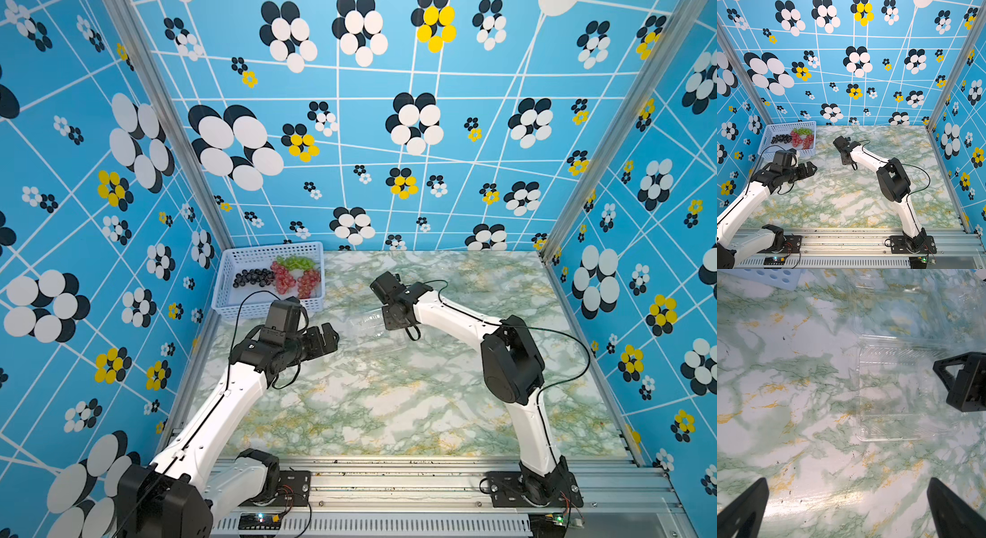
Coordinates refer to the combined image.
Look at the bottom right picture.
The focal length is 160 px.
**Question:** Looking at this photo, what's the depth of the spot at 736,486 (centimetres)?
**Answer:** 19.6 cm

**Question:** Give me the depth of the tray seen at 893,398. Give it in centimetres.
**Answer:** 32.2 cm

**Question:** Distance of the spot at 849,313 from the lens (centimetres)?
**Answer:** 27.8 cm

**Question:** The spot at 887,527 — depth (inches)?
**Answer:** 11.9 in

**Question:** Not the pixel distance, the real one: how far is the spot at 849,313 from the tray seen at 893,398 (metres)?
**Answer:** 0.167 m

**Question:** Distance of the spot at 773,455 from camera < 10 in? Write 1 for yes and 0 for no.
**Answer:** 1

